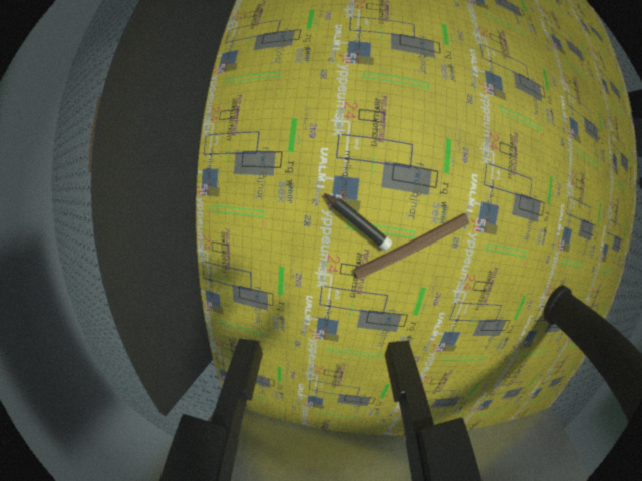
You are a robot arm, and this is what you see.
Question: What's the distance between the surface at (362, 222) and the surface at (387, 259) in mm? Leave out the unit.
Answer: 65

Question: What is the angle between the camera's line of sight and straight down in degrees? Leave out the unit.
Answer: 16

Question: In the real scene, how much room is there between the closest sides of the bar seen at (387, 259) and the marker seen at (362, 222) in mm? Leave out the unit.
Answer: 7

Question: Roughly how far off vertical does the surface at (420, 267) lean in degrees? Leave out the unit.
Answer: 90

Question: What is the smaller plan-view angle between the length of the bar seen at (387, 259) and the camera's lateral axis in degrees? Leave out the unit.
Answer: 29

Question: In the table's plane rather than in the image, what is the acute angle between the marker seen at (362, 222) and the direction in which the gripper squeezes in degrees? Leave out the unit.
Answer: 38

